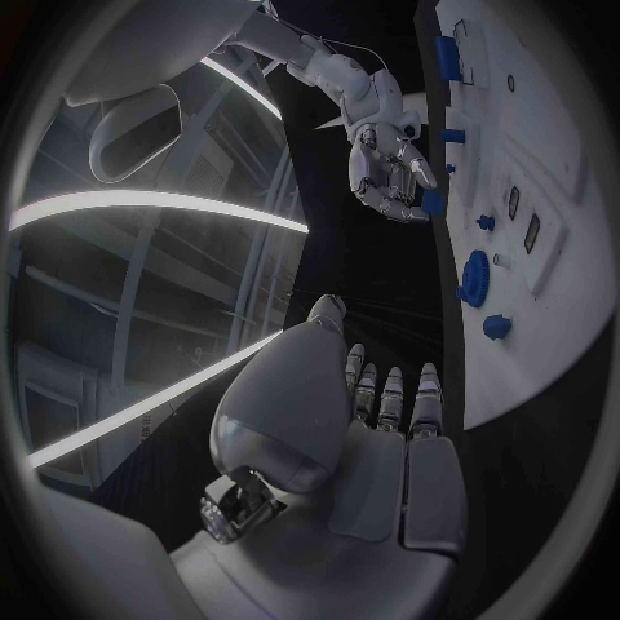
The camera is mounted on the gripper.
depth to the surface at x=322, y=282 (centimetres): 133.3
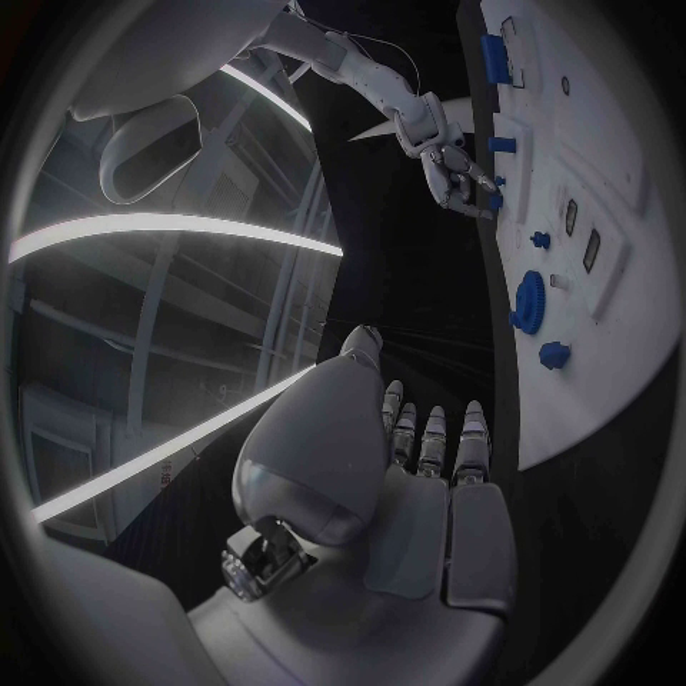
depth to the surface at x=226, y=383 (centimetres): 189.7
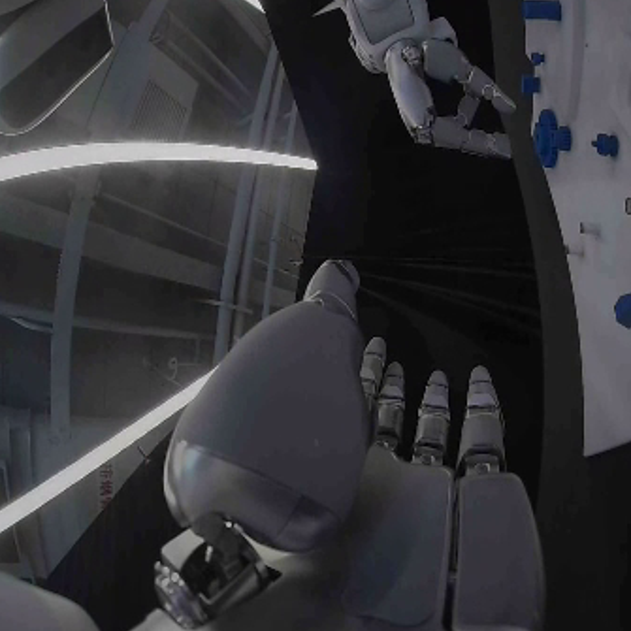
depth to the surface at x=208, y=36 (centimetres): 163.0
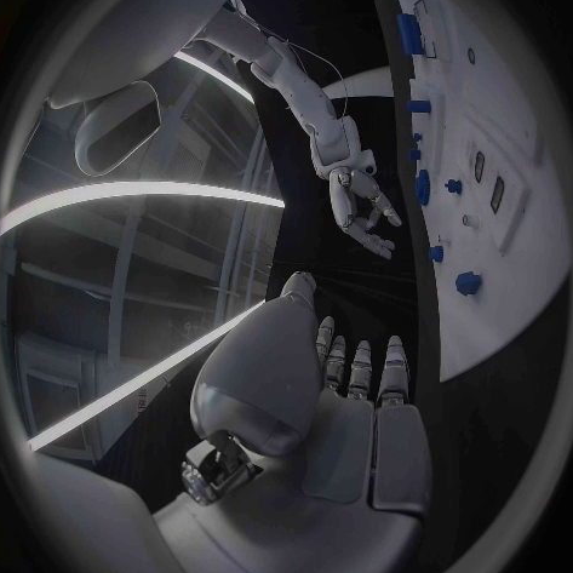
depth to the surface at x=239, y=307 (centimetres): 222.2
